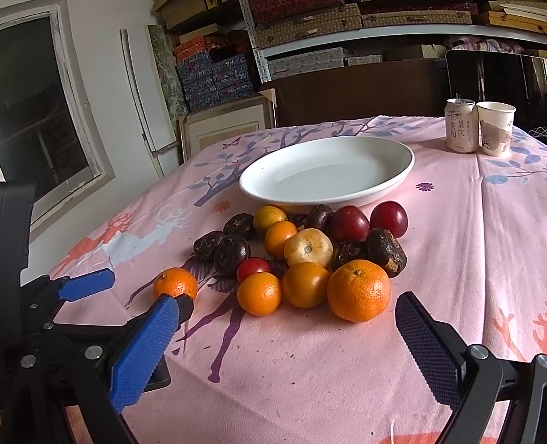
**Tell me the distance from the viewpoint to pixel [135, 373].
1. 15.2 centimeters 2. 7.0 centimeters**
2

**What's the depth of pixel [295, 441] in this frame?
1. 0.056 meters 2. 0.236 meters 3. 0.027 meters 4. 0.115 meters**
4

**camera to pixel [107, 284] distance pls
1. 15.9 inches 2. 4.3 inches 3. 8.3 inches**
3

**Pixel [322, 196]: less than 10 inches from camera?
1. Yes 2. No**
2

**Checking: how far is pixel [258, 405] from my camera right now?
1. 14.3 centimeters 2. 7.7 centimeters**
1

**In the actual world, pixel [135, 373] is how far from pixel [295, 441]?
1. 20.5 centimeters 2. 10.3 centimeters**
2

